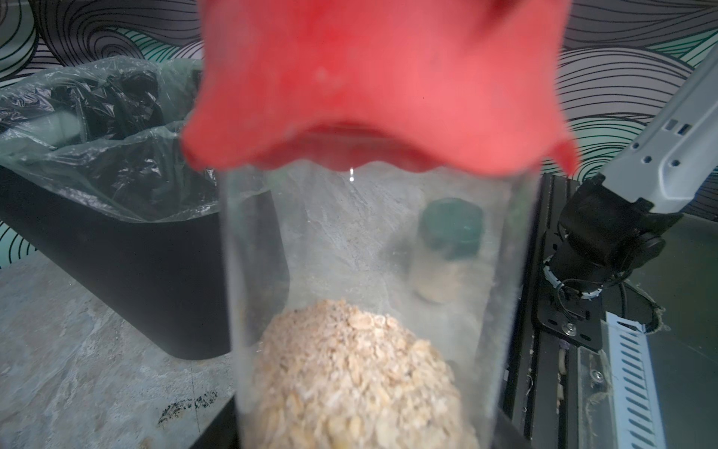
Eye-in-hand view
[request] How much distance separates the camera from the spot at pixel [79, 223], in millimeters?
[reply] approximately 159 mm
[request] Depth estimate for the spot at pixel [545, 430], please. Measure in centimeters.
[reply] approximately 25.1 cm
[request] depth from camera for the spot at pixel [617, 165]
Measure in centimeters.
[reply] approximately 26.9 cm
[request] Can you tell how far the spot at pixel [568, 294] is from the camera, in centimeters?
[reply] approximately 34.0 cm
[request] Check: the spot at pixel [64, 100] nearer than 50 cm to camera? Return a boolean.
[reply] true
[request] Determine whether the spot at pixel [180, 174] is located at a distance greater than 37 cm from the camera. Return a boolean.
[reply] false
